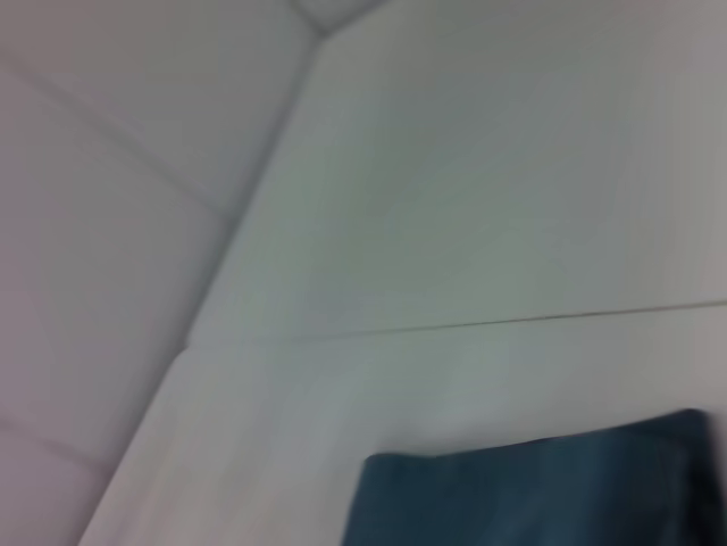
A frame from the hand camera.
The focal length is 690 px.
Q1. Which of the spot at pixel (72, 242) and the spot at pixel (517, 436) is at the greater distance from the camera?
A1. the spot at pixel (72, 242)

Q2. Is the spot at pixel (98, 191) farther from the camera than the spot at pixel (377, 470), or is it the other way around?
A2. the spot at pixel (98, 191)

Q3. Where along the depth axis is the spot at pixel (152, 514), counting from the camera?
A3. around 73.0 centimetres

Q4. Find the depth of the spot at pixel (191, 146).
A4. around 98.1 centimetres

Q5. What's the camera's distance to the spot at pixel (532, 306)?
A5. around 52.2 centimetres

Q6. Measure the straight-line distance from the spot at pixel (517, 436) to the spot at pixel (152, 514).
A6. around 44.4 centimetres

